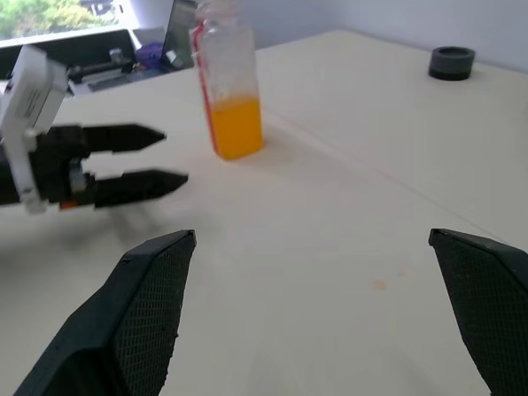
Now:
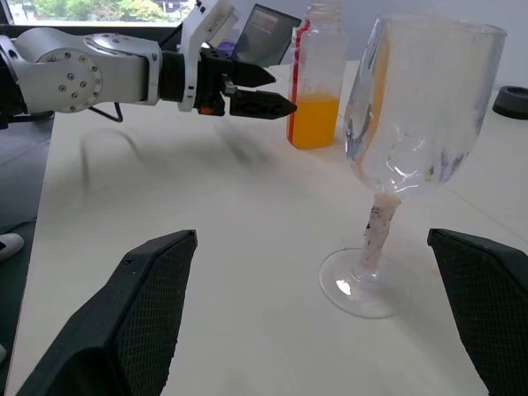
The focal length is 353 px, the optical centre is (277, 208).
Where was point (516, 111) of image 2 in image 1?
[451, 72]
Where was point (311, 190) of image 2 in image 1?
[239, 207]
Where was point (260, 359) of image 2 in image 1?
out of view
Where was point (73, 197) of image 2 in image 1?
out of view
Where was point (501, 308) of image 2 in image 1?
on the gripper
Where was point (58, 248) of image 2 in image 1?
out of view
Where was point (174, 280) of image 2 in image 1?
on the gripper
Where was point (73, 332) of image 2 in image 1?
on the gripper
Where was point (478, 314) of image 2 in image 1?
on the gripper
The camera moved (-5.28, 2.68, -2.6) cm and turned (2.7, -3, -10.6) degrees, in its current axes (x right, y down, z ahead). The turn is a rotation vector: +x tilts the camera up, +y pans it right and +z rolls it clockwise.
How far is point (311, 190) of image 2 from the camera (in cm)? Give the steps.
Same point in image 1: (239, 207)
Lens distortion: small
With the camera's turn undone = (239, 207) rotated by (-2.7, 3, 10.6) degrees = (257, 218)
Parallax in x = 257 - 311 = -54 px
Pixels from centre = 257 - 277 = -20 px
Depth = (focal length * move right - pixels from centre * move ahead) / parallax = (353 * (-5.28) - (-20) * (-2.6)) / (-54) = (-1863.84 - 52) / (-54) = -1915.84 / (-54) = 35.5 cm
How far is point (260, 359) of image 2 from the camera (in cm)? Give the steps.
Same point in image 1: out of view, so can't triangulate
Depth ≈ 20.5 cm
